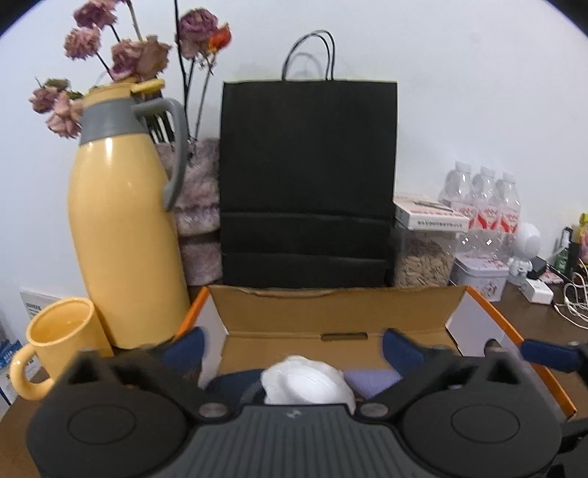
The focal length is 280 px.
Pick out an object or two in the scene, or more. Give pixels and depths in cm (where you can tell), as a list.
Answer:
- tin (478,279): 37.6 cm
- purple cloth (371,379)
- seed jar (423,261): 38.8 cm
- open cardboard box (331,313): 31.3 cm
- yellow jug (121,228): 24.1 cm
- yellow mug (59,338)

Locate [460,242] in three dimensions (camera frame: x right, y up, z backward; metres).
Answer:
(0.306, 0.042, -0.438)

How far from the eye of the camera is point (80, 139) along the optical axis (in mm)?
212

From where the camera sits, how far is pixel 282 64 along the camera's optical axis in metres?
0.38

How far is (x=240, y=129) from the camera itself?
13.63 inches

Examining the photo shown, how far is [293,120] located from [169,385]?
0.36 meters

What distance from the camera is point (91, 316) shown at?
8.87 inches

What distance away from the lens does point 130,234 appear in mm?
249

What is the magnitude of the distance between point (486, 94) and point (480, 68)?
57 millimetres

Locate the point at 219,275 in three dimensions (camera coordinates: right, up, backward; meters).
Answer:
(-0.127, -0.016, -0.446)

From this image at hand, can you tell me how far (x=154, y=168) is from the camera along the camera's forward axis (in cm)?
26.0

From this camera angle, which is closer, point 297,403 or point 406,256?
point 297,403

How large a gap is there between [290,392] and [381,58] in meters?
0.52

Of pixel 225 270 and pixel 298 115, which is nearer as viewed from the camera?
pixel 298 115

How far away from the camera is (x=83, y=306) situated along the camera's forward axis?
0.25 meters

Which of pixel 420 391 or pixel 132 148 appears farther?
pixel 132 148

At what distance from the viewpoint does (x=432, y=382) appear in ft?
0.23

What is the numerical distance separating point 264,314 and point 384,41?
50.1cm
